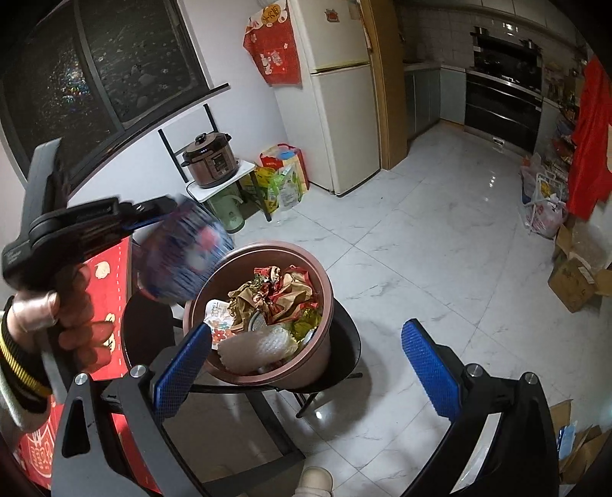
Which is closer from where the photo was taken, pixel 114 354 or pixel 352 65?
pixel 114 354

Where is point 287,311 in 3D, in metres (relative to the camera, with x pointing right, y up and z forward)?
(-0.030, -0.098, 0.393)

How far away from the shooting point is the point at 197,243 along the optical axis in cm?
21.8

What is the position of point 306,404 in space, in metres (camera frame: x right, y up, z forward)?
(0.006, -0.545, 0.732)

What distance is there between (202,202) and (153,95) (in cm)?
89.1

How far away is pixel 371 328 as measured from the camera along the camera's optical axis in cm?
97.9

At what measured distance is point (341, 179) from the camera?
149.3cm

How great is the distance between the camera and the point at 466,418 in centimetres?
4.5

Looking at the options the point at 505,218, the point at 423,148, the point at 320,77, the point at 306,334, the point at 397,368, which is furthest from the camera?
the point at 423,148

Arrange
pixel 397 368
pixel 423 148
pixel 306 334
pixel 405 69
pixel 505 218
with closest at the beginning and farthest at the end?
pixel 306 334 < pixel 397 368 < pixel 505 218 < pixel 405 69 < pixel 423 148

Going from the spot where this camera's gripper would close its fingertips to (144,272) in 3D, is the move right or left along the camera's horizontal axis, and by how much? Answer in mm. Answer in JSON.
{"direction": "left", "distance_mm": 156}

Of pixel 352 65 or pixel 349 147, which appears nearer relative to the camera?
pixel 352 65

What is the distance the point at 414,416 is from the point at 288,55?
5.996 feet

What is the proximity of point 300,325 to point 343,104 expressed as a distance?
1.28 metres

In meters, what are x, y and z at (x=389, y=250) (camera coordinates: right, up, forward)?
(0.462, 0.021, 1.224)

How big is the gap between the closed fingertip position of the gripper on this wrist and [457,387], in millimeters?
88

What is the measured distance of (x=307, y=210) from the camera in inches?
62.37

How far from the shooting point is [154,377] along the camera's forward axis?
6.5cm

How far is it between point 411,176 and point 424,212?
0.42m

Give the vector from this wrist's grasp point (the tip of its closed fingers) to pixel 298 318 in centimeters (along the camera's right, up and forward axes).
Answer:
(-1.2, -7.0, 25.6)

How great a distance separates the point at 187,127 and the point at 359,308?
147.6cm

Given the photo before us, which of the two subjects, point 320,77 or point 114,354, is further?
point 320,77

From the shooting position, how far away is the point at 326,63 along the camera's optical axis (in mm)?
933

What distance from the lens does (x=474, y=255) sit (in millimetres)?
1067

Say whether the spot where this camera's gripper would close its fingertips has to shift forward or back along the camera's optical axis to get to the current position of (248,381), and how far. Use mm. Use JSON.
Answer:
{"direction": "forward", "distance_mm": 148}

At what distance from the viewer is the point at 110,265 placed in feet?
1.61

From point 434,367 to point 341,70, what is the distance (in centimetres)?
142.5
